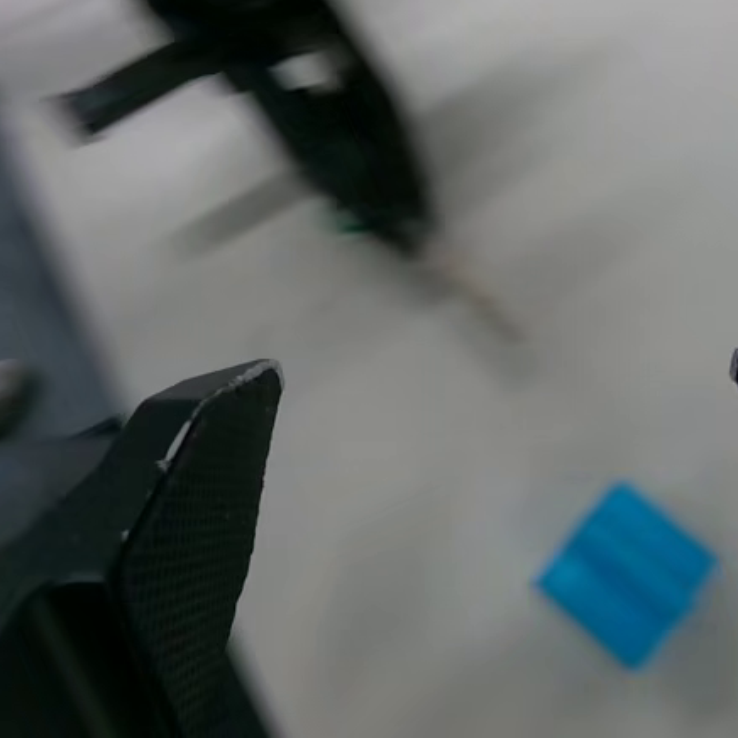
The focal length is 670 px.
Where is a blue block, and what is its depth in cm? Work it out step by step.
Position in the image: (627, 576)
Endpoints: (582, 627), (675, 521)
Size in pixels = sqrt((675 - 582)**2 + (627 - 521)**2) = 141 px
Actual size ~ 3.0 cm
Depth = focal length * actual size / size in pixels = 670 * 3.0 / 141 = 14.3 cm
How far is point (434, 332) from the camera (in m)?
0.205
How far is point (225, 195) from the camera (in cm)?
24.7
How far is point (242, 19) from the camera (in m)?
0.175
